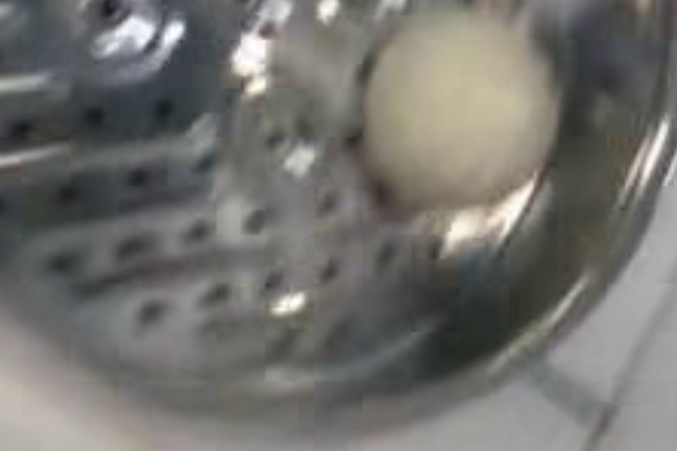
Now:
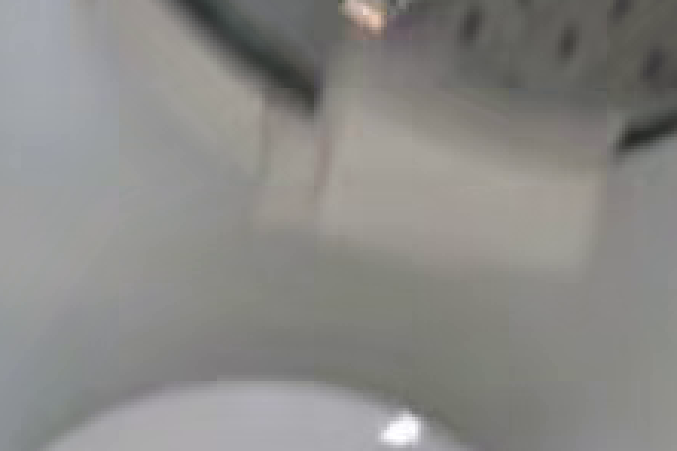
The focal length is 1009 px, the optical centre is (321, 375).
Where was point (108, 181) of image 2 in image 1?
out of view
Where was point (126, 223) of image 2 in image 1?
out of view
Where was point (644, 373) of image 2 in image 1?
out of view
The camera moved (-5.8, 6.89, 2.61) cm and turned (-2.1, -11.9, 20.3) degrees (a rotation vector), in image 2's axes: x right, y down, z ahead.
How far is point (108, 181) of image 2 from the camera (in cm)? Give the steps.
Same point in image 1: out of view, so can't triangulate
Estimated depth ≈ 43.8 cm
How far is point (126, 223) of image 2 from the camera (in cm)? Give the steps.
Same point in image 1: out of view, so can't triangulate
Estimated depth ≈ 44.0 cm
